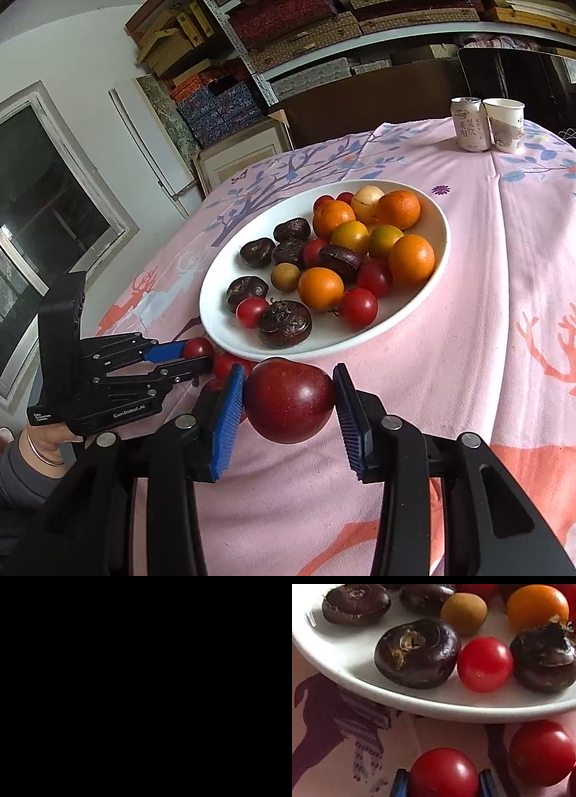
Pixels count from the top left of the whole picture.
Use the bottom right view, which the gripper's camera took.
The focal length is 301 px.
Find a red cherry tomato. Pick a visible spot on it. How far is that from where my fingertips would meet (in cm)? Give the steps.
Where the fingertips would meet: at (442, 783), depth: about 13.1 cm
Red cherry tomato: at (443, 791), depth: about 10.4 cm
Ahead = object depth - fingertip depth = 10.4 - 13.1 = -2.7 cm
Right of the fingertips: about 0.1 cm
Down from the fingertips: about -0.4 cm
Total distance = sqrt(ahead^2 + right^2 + down^2) = sqrt((-2.7)^2 + 0.1^2 + (-0.4)^2) = 2.7 cm
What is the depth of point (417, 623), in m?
0.160
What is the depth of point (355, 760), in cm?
14.2
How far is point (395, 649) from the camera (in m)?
0.149
